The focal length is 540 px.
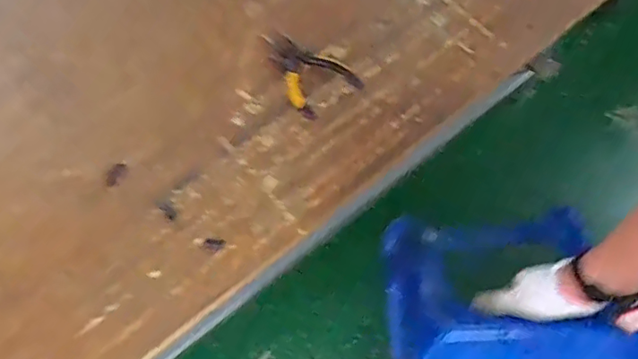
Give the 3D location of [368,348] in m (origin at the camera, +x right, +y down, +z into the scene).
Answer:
(0.124, 0.420, 1.351)

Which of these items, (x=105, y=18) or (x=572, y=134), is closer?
(x=105, y=18)

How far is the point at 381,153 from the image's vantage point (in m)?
0.719

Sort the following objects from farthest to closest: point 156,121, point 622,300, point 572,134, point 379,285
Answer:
point 379,285
point 572,134
point 156,121
point 622,300

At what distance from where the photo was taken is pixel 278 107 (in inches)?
28.97

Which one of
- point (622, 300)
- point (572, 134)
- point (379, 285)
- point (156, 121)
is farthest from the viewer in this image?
point (379, 285)

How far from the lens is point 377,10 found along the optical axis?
83.5 cm

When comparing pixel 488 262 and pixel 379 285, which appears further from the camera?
pixel 379 285

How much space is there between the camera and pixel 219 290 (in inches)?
25.18

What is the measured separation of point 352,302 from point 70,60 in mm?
939

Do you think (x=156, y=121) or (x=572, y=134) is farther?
(x=572, y=134)

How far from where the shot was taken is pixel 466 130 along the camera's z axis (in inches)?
45.31

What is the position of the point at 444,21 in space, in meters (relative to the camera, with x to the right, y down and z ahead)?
(0.185, -0.232, 0.803)

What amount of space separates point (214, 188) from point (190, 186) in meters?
0.032

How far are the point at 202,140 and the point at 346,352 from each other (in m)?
0.828

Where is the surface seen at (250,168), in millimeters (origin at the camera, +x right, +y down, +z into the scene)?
(-88, -14, 694)

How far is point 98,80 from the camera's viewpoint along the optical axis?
2.449 ft

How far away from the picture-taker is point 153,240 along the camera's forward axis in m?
0.651

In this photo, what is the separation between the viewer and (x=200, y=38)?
0.769 meters

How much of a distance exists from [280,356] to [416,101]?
856 millimetres

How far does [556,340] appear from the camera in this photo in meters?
0.671

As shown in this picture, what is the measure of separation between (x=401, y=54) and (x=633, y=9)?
0.298m

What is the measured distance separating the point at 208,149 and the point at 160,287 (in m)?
0.182
